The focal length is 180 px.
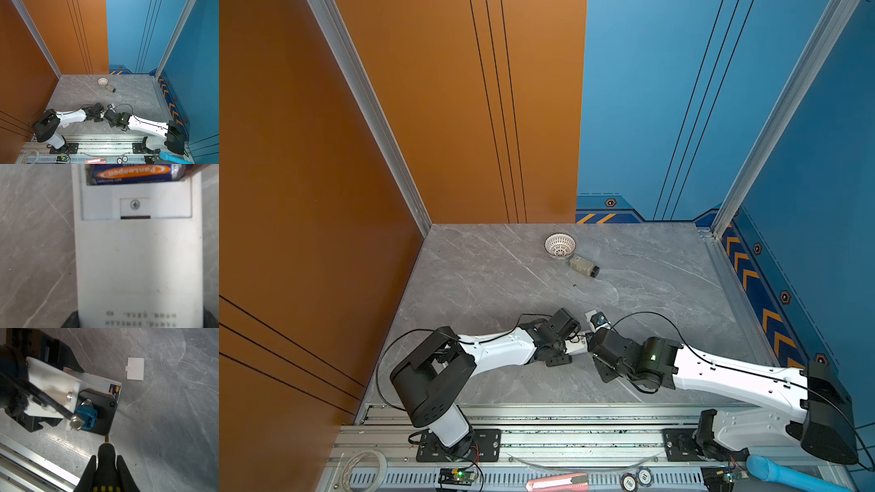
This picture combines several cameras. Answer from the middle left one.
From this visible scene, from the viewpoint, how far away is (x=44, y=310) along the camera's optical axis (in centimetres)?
15.4

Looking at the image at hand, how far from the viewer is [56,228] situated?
0.133 metres

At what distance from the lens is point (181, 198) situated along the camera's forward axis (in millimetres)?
73

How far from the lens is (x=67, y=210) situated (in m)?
0.126

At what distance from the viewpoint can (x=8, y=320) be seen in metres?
0.178

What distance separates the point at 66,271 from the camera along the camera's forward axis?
0.137 meters

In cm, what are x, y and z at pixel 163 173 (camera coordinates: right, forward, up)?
(2.4, 7.6, 3.0)

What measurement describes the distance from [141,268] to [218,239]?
4.1 cm

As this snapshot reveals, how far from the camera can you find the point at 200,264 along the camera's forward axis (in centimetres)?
7.6

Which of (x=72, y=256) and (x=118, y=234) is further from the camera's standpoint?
(x=72, y=256)

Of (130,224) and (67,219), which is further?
(67,219)

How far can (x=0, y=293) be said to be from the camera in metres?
0.177

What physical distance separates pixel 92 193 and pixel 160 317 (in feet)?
0.198

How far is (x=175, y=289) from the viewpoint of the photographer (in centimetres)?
7.9

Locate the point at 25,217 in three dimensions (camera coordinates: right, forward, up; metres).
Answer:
(-0.059, 0.146, 0.021)

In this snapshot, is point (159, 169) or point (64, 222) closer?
point (159, 169)

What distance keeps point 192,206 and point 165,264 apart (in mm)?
26

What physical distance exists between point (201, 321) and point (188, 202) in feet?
0.162

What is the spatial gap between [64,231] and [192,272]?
0.086m

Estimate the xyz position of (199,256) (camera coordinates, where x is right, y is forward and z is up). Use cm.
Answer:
(3.8, 7.5, -0.4)

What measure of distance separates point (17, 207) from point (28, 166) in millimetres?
30
